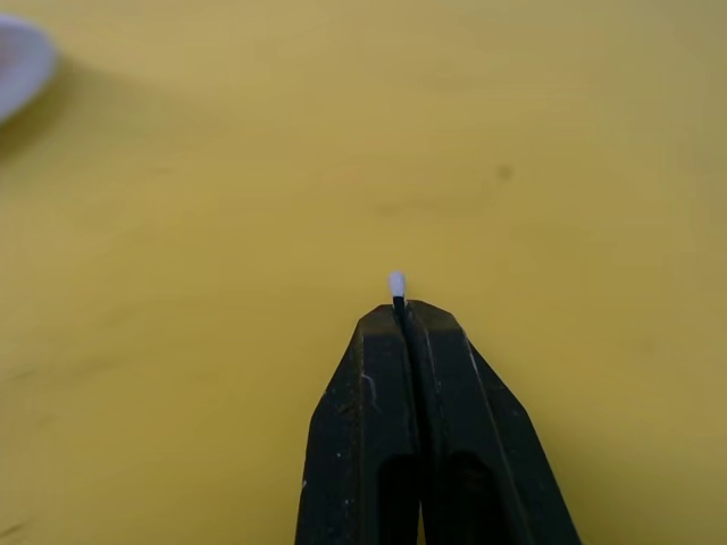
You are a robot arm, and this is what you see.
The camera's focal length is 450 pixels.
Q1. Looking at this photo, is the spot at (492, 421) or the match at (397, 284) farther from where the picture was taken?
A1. match at (397, 284)

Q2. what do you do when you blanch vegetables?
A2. boil briefly, then chill

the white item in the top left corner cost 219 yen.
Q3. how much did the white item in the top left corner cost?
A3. it cost 219 yen.

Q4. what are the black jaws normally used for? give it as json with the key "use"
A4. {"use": "grasping and holding objects"}

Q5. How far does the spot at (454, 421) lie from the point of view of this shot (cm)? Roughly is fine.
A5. 6

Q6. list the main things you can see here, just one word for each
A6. gripper, plate, table

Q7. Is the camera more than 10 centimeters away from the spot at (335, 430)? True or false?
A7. false

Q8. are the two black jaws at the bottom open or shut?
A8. pretty much shut

